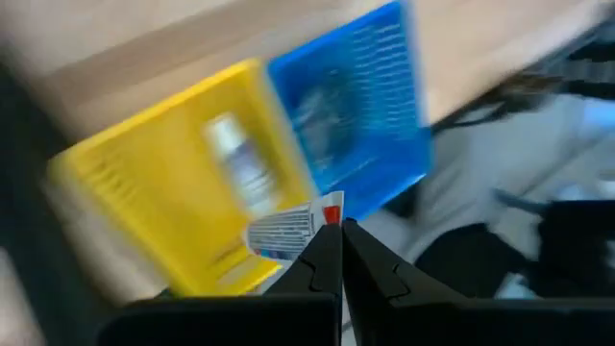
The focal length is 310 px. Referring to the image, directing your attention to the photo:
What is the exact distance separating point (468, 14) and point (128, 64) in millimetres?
314

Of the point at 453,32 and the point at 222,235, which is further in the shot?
the point at 453,32

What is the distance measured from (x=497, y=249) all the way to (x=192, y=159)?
0.796 m

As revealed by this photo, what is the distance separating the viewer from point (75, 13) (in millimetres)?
175

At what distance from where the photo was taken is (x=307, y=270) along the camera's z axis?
0.227 ft

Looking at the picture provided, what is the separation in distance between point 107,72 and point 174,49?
1.71 inches

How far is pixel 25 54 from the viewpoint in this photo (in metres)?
0.173

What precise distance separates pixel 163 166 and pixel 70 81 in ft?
0.249

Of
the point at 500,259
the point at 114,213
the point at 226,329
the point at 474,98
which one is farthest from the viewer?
the point at 500,259

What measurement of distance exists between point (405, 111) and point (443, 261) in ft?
2.010

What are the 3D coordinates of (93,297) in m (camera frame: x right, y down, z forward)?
(-0.169, 0.095, 0.241)

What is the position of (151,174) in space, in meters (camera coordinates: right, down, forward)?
(-0.116, -0.001, 0.227)

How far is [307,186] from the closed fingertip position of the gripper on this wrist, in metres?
0.123

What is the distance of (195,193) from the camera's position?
0.250 metres

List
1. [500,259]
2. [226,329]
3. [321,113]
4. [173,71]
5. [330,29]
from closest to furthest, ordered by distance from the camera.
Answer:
[226,329] → [173,71] → [330,29] → [321,113] → [500,259]

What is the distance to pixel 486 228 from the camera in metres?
0.831

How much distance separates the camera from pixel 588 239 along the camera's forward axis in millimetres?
725

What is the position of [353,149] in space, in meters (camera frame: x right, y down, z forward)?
(0.042, -0.026, 0.304)

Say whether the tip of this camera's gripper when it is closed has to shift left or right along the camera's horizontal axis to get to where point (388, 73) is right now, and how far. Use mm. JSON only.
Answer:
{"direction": "right", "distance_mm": 53}

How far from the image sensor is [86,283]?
236 mm

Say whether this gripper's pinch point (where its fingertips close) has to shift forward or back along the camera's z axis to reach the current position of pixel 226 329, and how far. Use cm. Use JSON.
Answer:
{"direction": "back", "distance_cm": 7.3}

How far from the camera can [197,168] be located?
9.56 inches

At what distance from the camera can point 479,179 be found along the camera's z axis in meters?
0.808

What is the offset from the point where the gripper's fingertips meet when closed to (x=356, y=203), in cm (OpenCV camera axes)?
(3.1, 0.5, 16.8)

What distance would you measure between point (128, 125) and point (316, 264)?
0.144 meters

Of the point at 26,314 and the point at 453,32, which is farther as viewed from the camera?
the point at 453,32

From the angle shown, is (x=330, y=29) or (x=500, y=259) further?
(x=500, y=259)
